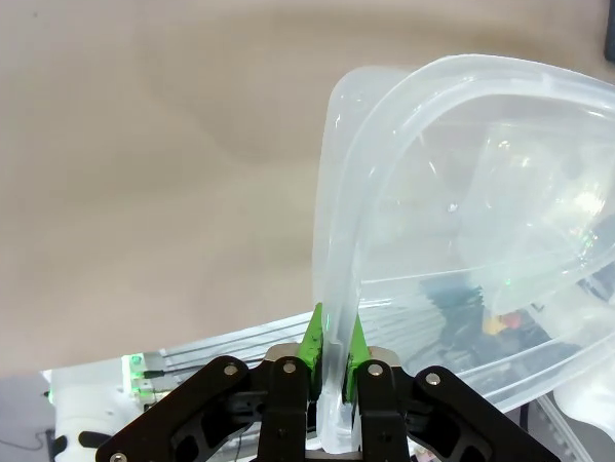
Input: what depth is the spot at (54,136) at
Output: roughly 214 millimeters
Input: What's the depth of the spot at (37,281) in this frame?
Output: roughly 270 millimeters
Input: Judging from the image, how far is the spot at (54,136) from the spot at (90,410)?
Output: roughly 382 millimeters
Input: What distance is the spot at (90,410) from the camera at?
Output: roughly 405 millimeters
